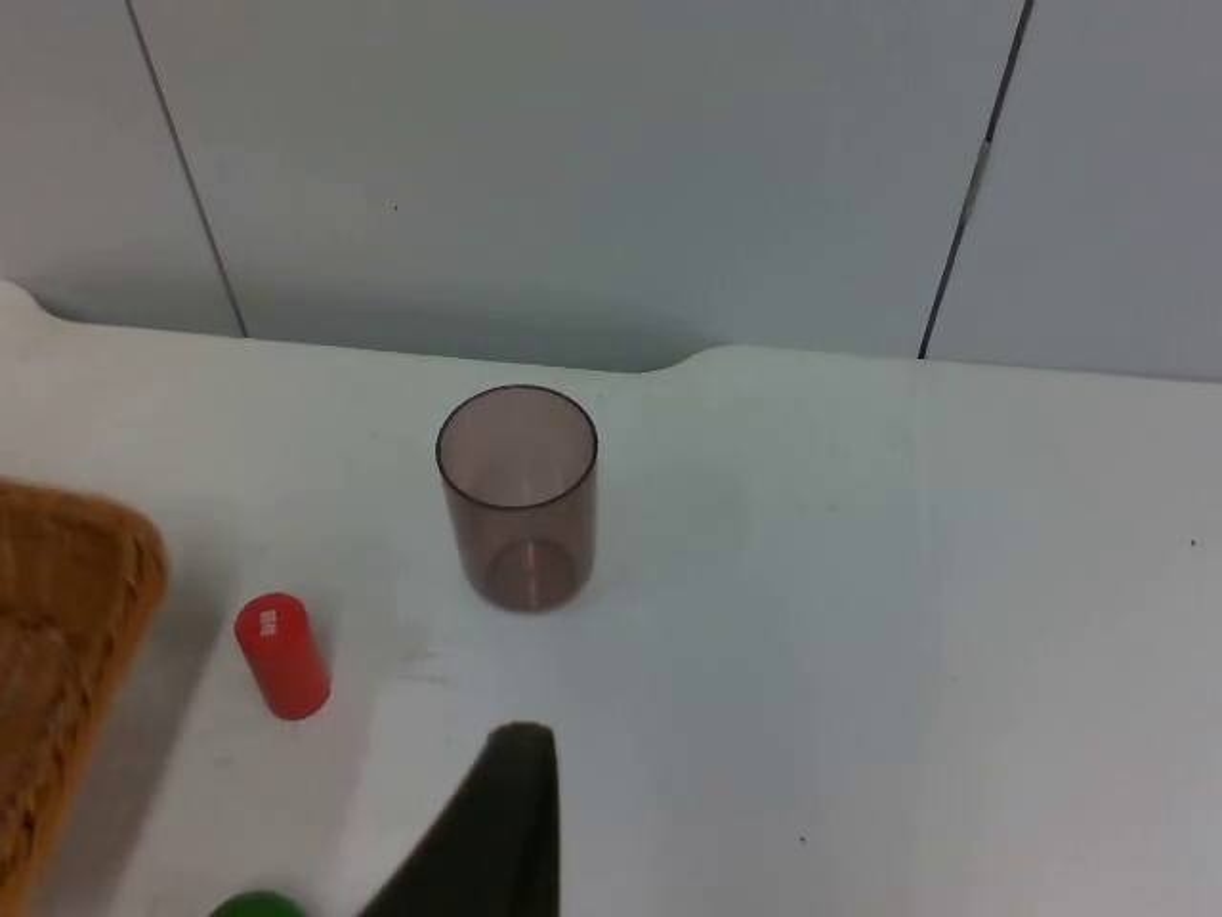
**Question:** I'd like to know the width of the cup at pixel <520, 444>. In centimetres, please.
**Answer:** ~6.3 centimetres.

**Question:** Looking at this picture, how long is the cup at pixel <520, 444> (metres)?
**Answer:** ~0.106 metres.

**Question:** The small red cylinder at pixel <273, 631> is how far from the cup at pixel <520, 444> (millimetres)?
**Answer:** ~137 millimetres.

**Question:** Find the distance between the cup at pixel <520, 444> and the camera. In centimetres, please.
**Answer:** ~53.8 centimetres.

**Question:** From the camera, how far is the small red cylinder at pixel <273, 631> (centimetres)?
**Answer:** ~48.2 centimetres.

